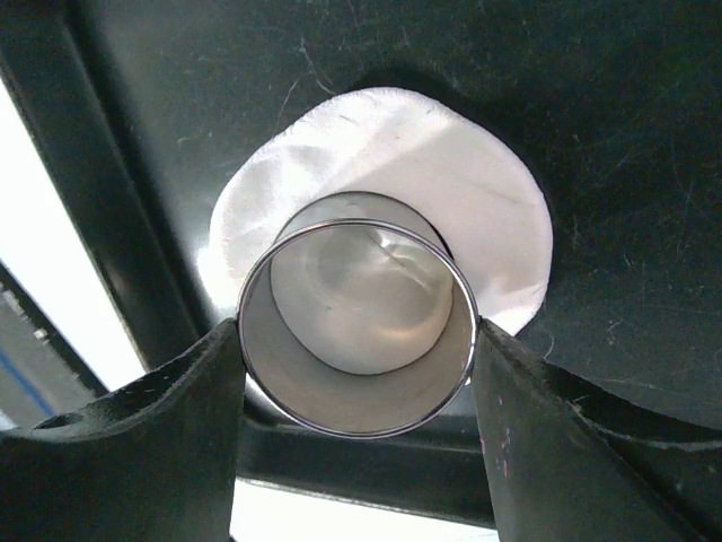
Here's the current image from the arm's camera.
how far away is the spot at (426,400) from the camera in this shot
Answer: About 143 millimetres
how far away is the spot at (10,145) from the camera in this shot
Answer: About 232 millimetres
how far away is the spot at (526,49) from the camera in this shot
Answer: About 126 millimetres
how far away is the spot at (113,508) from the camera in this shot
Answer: About 63 millimetres
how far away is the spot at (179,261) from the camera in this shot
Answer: About 208 millimetres
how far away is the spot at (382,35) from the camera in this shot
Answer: About 140 millimetres
